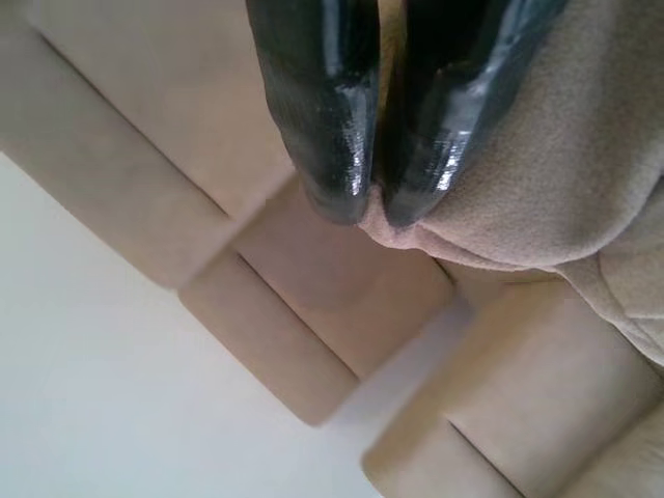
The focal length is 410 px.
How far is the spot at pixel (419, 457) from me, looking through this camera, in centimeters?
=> 86.0 centimeters
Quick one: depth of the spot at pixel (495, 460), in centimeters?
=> 88.0 centimeters
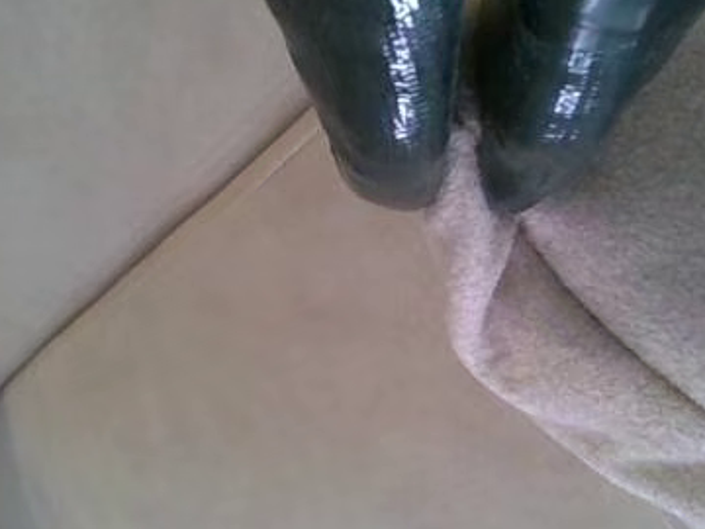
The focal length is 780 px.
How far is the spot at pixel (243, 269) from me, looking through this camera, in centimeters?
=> 38.7 centimeters
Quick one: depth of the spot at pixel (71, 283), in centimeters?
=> 52.2 centimeters
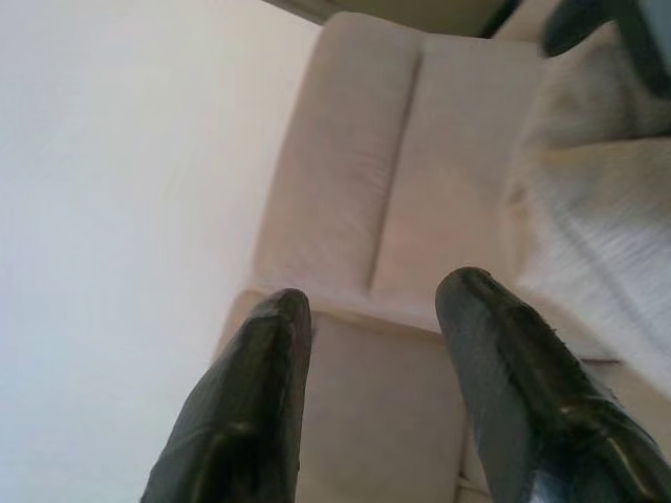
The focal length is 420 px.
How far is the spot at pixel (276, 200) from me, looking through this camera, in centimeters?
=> 80.6 centimeters
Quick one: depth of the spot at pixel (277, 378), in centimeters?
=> 6.4 centimeters
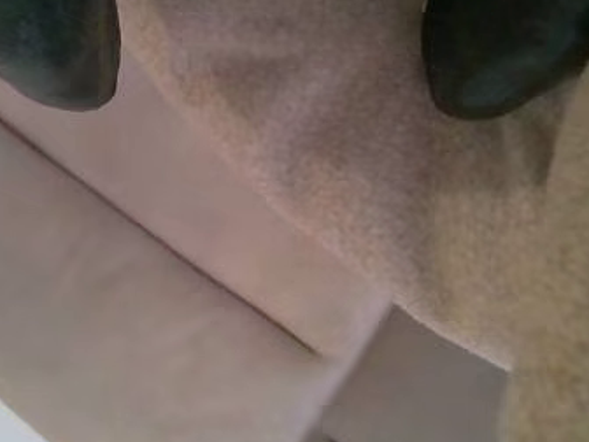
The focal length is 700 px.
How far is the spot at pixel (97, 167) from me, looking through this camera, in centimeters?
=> 67.0 centimeters
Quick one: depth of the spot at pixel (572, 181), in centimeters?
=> 7.2 centimeters
